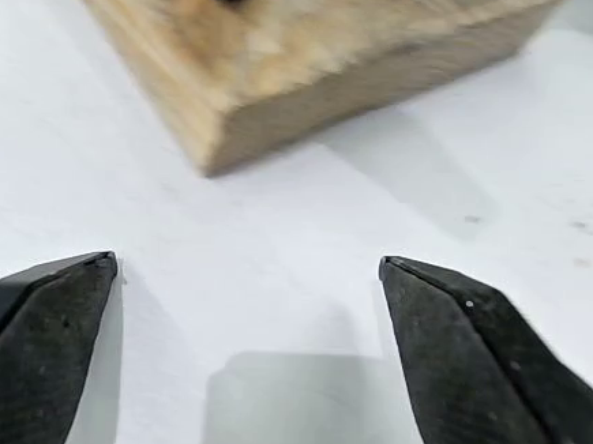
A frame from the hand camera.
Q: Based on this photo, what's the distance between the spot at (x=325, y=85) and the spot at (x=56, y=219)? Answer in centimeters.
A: Estimated: 8.0 centimeters.
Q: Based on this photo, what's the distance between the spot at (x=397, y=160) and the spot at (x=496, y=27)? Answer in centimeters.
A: Estimated: 6.0 centimeters.
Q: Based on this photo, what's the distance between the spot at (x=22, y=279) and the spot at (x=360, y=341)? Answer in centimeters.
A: Estimated: 8.1 centimeters.
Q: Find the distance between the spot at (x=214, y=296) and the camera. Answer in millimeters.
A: The depth is 104 millimeters.
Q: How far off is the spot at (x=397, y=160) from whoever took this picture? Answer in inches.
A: Maybe 5.6 inches.
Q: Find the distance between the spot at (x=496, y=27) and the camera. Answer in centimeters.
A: Estimated at 15.5 centimeters.
